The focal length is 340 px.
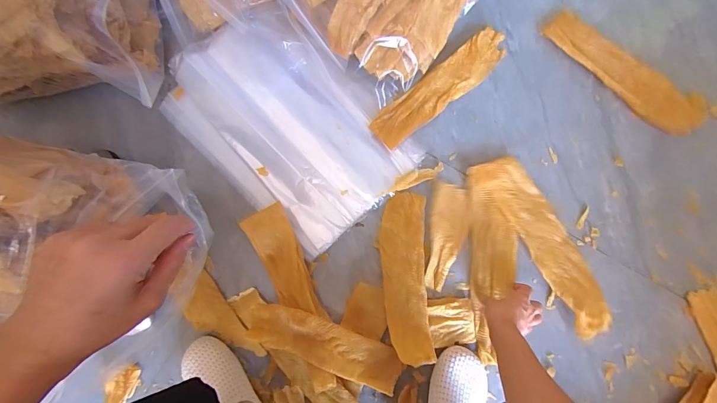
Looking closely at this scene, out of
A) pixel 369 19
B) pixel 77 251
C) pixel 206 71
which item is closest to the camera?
pixel 77 251

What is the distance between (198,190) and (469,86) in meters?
0.560

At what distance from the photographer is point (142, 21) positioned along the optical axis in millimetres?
642

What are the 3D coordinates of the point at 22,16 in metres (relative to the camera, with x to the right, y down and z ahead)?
(-0.446, -0.245, 0.452)

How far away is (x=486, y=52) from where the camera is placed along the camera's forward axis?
66.1 cm

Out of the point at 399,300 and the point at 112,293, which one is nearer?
the point at 112,293

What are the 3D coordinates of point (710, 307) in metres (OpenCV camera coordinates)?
(0.603, 0.182, 0.583)

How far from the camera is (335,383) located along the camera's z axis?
586 mm

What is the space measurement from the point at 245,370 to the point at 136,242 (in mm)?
467

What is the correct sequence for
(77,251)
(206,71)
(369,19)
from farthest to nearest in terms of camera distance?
(206,71) > (369,19) > (77,251)

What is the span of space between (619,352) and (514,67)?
0.549 m

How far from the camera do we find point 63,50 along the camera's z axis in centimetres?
49.1

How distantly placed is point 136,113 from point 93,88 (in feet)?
0.256

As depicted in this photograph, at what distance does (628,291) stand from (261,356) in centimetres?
66.3

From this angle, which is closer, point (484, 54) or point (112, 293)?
point (112, 293)

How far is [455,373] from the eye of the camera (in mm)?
568

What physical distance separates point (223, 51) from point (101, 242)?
0.544 meters

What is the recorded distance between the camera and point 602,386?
59.0 centimetres

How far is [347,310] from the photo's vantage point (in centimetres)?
62.2

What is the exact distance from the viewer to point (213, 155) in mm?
644

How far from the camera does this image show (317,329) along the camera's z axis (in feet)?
1.887

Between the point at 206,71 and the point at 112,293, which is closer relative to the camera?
the point at 112,293

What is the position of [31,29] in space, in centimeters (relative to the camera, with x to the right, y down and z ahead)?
(-44.3, -23.3, 46.2)
